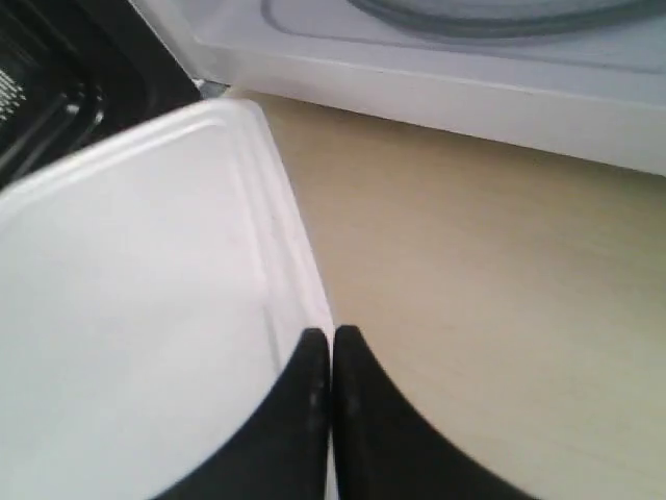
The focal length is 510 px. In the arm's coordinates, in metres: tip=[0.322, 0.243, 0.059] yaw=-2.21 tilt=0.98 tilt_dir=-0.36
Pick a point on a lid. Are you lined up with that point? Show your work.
Lid: pixel (134, 314)
Going straight down, the gripper lands at: (402, 428)
Gap right in the image ≈ -0.111 m
Gap up in the image ≈ 0.050 m
Image right, in the arm's axes = (cos(yaw), sin(yaw)) = (cos(-2.21), sin(-2.21)) = (-0.597, -0.803)
Image up, in the arm's axes = (-sin(yaw), cos(yaw)) = (0.803, -0.597)
Move = gap right * image right + gap up * image up = -0.111 * (-0.597, -0.803) + 0.050 * (0.803, -0.597) = (0.106, 0.059) m
New position = tip + move = (0.322, 0.243) + (0.106, 0.059) = (0.428, 0.302) m
Distance to move = sqrt(0.106^2 + 0.059^2) = 0.121 m
Lined up (within 0.02 m)? 0.121 >= 0.02, so no
